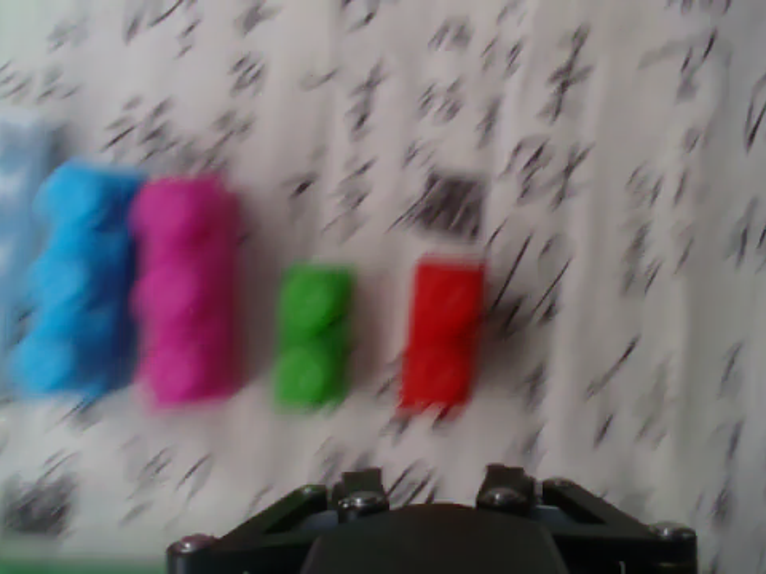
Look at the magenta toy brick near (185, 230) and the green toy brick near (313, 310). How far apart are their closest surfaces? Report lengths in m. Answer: 0.014 m
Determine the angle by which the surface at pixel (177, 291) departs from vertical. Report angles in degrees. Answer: 76°
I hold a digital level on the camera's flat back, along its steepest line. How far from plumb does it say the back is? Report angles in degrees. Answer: 89°
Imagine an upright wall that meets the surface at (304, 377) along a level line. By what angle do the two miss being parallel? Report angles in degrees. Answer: 73°
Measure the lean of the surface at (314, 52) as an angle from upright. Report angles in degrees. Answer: 90°
